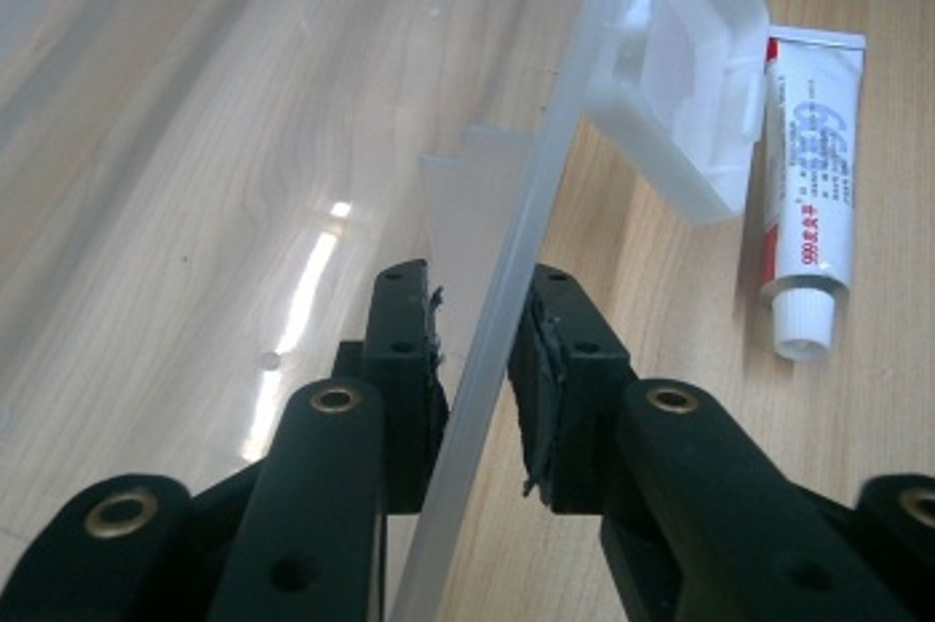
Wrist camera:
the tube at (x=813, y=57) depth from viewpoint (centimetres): 20.1
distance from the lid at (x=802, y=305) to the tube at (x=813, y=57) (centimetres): 10.3
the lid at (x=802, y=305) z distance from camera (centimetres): 15.7
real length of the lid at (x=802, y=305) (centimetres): 1.9
